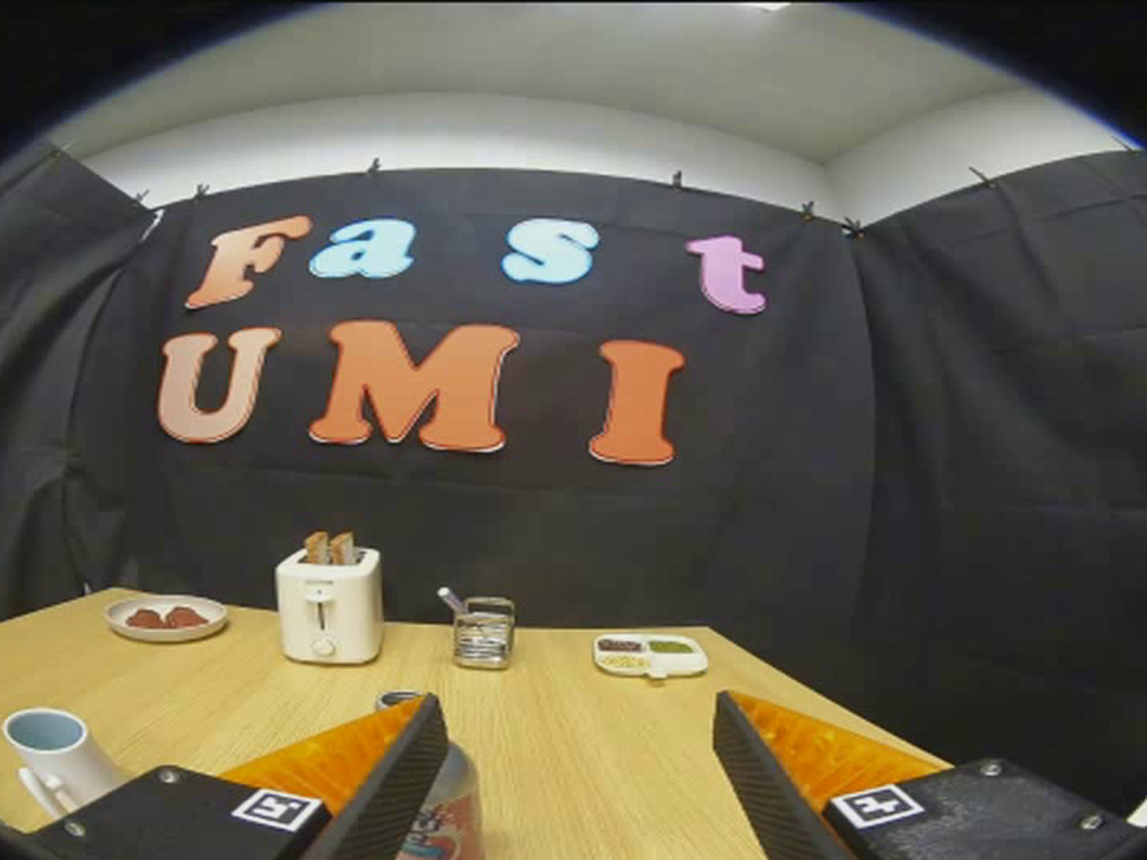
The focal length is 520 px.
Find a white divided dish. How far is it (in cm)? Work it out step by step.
Pixel: (648, 656)
Edge pixels: (593, 655), (707, 655)
Apparent size = 707 - 593 = 114 px
Real size: about 17.2 cm
Depth = focal length * real size / apparent size = 520 * 17.2 / 114 = 78.5 cm
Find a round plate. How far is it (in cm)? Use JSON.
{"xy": [166, 617], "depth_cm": 66.9}
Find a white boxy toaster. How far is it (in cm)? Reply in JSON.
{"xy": [329, 608], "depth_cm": 63.6}
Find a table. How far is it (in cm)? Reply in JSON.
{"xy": [585, 821], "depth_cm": 34.9}
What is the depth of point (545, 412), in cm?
96.3
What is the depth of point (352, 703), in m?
0.54
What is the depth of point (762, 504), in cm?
98.5
